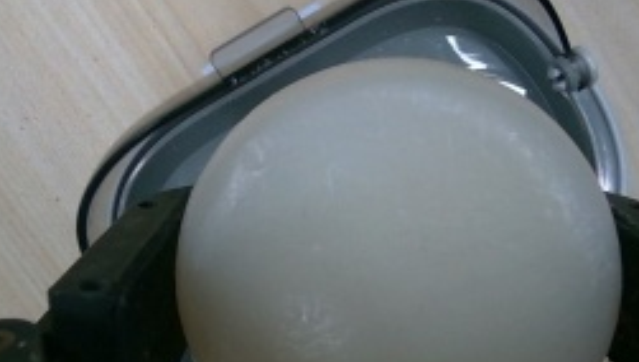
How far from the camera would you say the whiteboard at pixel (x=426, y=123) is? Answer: Can't see any whiteboard
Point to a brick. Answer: No brick in this image
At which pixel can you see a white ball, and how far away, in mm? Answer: (x=395, y=271), 74 mm
